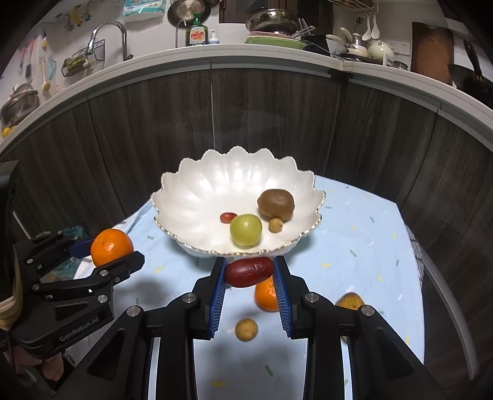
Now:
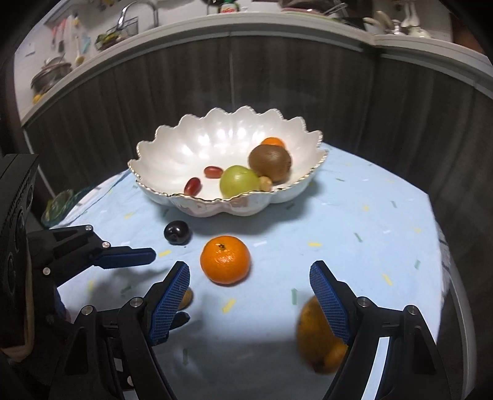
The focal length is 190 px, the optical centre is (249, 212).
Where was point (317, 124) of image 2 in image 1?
[291, 148]
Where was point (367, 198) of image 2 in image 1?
[351, 219]
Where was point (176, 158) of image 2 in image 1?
[184, 204]
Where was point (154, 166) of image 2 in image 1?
[171, 217]
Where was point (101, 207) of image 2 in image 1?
hidden
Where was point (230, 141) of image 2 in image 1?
[228, 182]
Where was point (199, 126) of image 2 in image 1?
[198, 169]
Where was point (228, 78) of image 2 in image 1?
[209, 111]
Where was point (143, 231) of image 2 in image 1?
[183, 282]
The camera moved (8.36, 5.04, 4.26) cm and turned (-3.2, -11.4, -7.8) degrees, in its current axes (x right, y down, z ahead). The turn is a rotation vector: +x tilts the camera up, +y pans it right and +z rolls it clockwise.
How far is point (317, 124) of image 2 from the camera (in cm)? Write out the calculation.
In image 1: (291, 148)
Lens distortion: too large to triangulate
Depth by eye ≈ 54.3 cm
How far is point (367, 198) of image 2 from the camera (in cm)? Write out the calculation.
In image 1: (351, 219)
Lens distortion: too large to triangulate
Depth by eye ≈ 25.3 cm
